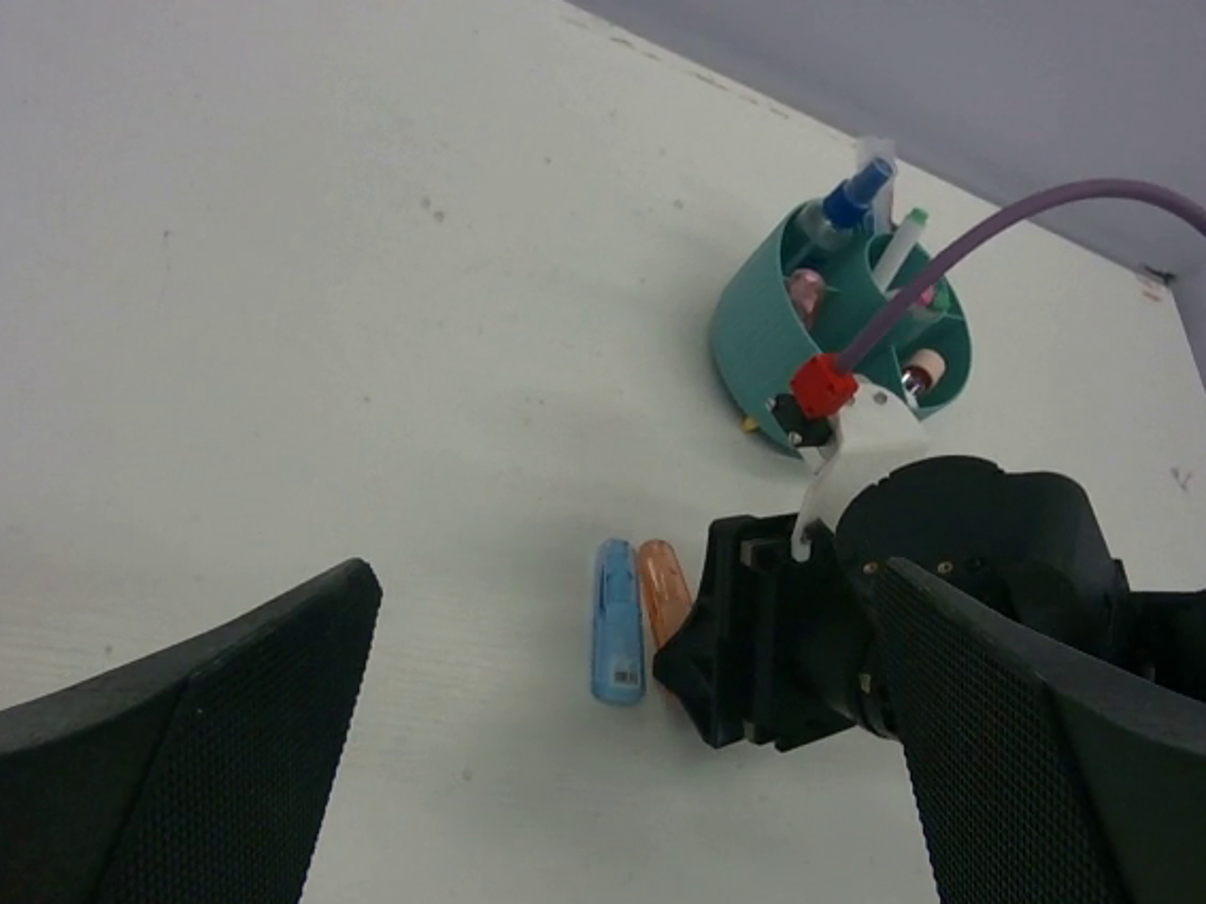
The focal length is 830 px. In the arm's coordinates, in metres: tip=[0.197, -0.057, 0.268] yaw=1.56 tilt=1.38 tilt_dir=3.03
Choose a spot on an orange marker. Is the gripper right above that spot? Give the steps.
Orange marker: at (660, 573)
Spot straight below the gripper: (357, 803)
Offset right in the image ~ 0.135 m
Offset up in the image ~ 0.123 m
Image right, in the arm's axes = (cos(yaw), sin(yaw)) = (cos(1.56), sin(1.56)) = (0.011, 1.000)
Image up, in the arm's axes = (-sin(yaw), cos(yaw)) = (-1.000, 0.011)
Move = offset right * image right + offset up * image up = 0.135 * (0.011, 1.000) + 0.123 * (-1.000, 0.011) = (-0.122, 0.136) m
Goal = tip + move = (0.197, -0.057) + (-0.122, 0.136) = (0.075, 0.079) m
Distance to move = sqrt((-0.122)**2 + 0.136**2) = 0.183 m
Lined up (within 0.02 m)? 0.183 >= 0.02, so no
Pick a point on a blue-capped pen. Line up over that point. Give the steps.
Blue-capped pen: at (617, 622)
Spot straight below the gripper: (357, 803)
Offset right in the image ~ 0.111 m
Offset up in the image ~ 0.092 m
Image right, in the arm's axes = (cos(yaw), sin(yaw)) = (cos(1.56), sin(1.56)) = (0.011, 1.000)
Image up, in the arm's axes = (-sin(yaw), cos(yaw)) = (-1.000, 0.011)
Move = offset right * image right + offset up * image up = 0.111 * (0.011, 1.000) + 0.092 * (-1.000, 0.011) = (-0.091, 0.112) m
Goal = tip + move = (0.197, -0.057) + (-0.091, 0.112) = (0.106, 0.055) m
Distance to move = sqrt((-0.091)**2 + 0.112**2) = 0.144 m
Lined up already (within 0.02 m)? 0.144 >= 0.02, so no
